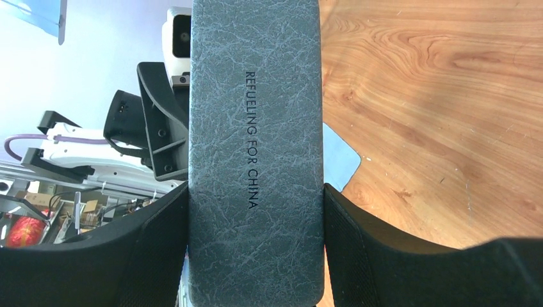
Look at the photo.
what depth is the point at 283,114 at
133 mm
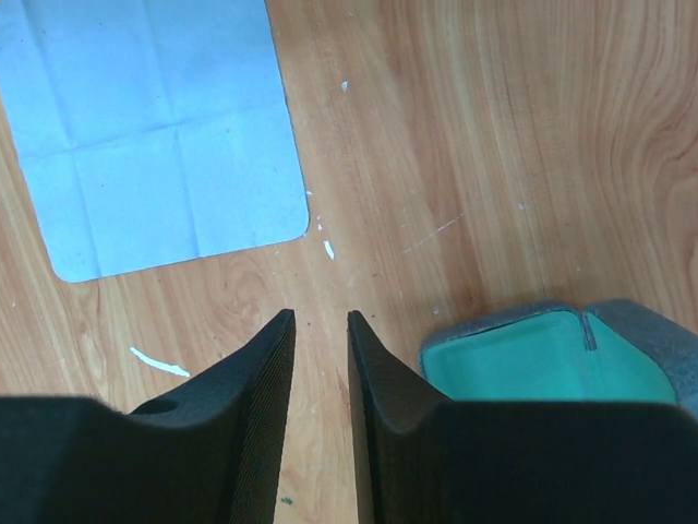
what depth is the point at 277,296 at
219 mm
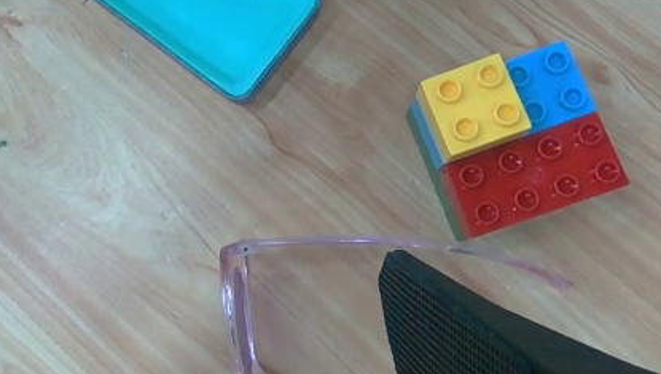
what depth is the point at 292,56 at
338 mm
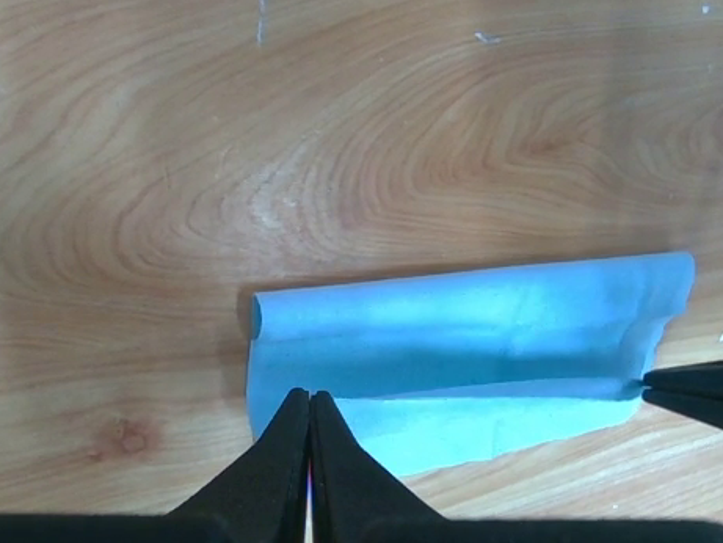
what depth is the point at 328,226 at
161 mm
